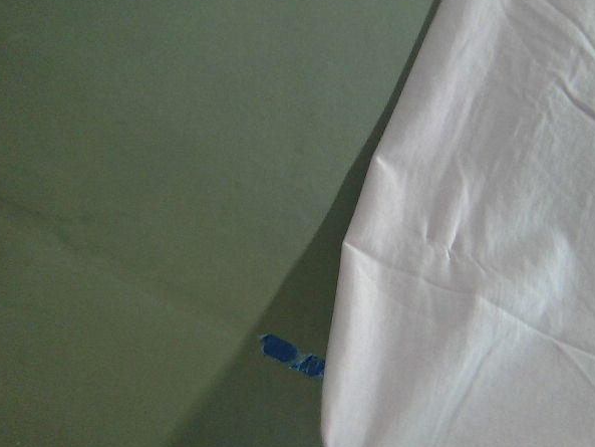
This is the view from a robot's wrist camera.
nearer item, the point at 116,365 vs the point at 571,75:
the point at 116,365
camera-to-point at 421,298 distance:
10.6 in
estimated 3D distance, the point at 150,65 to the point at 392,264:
6.9 in
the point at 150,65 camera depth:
10.1 in
